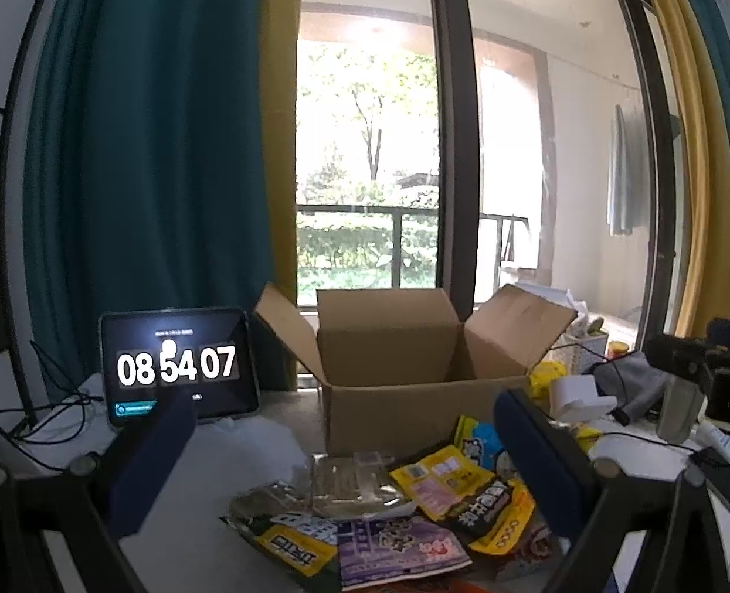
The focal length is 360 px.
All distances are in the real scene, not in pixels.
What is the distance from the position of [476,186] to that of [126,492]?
2.484 ft

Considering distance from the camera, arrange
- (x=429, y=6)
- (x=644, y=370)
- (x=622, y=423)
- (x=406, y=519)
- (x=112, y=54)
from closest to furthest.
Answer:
(x=406, y=519) < (x=112, y=54) < (x=622, y=423) < (x=644, y=370) < (x=429, y=6)

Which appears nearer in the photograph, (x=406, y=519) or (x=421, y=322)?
(x=406, y=519)

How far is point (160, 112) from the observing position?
0.438m

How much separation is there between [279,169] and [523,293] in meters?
0.451

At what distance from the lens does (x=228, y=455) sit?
430 millimetres

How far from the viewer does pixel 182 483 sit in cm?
35.4

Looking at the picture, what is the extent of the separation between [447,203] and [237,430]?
1.935 feet

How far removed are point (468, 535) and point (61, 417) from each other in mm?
595

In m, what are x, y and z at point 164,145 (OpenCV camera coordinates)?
(-0.305, -0.233, 0.454)

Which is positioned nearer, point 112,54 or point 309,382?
point 112,54

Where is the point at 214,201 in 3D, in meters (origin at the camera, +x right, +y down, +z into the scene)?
(-0.227, -0.144, 0.497)

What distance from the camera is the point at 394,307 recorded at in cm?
67.4

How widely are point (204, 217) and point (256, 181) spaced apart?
10.0 cm

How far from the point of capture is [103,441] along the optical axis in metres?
0.379

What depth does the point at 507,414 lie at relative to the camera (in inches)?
3.95

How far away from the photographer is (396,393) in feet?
1.289

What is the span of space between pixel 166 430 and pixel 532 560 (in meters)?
0.346

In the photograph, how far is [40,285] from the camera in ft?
1.316

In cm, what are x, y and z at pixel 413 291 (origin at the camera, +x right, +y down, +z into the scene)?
(9.9, -1.0, 72.4)

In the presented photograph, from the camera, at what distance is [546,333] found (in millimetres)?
469

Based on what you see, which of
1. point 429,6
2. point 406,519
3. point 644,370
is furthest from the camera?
point 429,6

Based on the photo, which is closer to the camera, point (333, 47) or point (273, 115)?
point (273, 115)
